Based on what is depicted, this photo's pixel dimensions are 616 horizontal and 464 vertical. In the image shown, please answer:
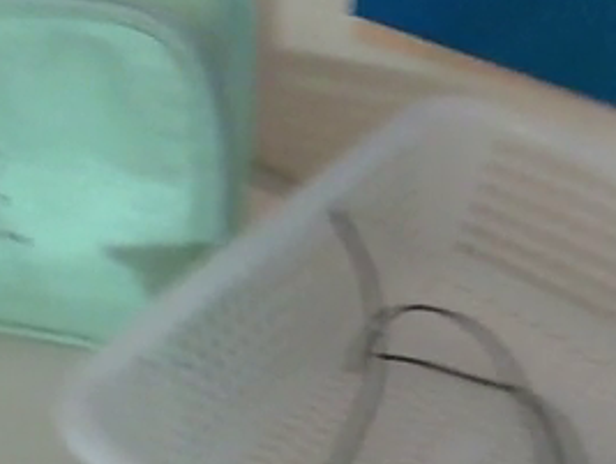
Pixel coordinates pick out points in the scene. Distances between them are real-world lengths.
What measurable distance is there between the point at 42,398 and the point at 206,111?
8.00 inches

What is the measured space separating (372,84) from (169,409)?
0.295 metres

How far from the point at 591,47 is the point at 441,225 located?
0.438ft

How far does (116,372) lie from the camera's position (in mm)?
396

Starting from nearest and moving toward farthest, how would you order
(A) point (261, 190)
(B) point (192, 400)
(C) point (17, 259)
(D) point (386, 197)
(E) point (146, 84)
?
(E) point (146, 84) < (B) point (192, 400) < (C) point (17, 259) < (D) point (386, 197) < (A) point (261, 190)

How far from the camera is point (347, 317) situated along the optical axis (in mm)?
546

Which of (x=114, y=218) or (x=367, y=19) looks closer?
(x=114, y=218)

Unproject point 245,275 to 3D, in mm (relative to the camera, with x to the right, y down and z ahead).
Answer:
(-32, 22, 460)

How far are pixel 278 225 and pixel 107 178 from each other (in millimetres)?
93

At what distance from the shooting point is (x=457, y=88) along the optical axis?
0.598 m

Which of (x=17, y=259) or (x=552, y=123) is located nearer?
(x=17, y=259)

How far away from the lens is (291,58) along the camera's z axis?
666mm

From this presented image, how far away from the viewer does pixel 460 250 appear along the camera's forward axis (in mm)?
610

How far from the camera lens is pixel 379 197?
0.548m

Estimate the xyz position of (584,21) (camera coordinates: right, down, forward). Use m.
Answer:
(0.146, -0.110, 0.534)

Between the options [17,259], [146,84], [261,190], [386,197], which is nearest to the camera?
[146,84]

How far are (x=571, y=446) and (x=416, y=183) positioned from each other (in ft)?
0.587

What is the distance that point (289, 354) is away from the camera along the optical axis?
0.507 m

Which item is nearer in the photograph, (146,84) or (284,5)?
(146,84)

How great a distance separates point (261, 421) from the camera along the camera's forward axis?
0.491 meters

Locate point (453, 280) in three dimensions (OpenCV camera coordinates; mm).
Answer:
(91, 32, 602)

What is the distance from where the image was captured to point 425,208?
1.940 ft

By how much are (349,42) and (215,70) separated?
229mm
